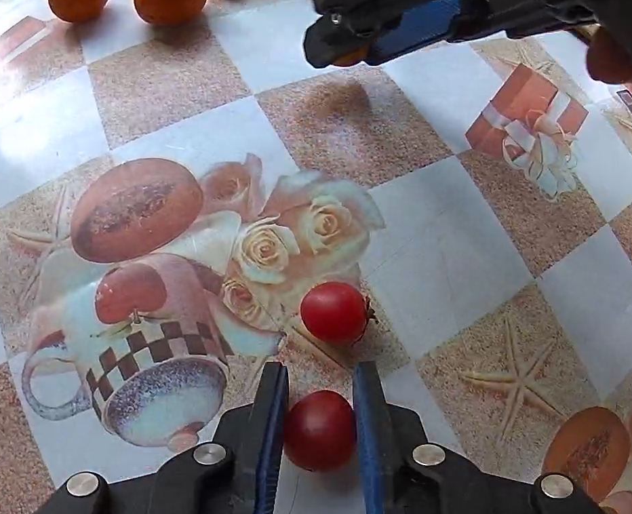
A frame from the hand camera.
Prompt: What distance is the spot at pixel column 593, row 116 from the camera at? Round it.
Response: The spot at pixel column 593, row 116 appears at a camera distance of 20 centimetres.

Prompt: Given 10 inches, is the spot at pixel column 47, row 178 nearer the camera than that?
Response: Yes.

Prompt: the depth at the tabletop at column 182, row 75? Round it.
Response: The estimated depth of the tabletop at column 182, row 75 from the camera is 17 centimetres.

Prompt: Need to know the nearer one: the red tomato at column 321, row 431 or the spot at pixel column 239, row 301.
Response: Out of the red tomato at column 321, row 431 and the spot at pixel column 239, row 301, closest to the camera is the red tomato at column 321, row 431.

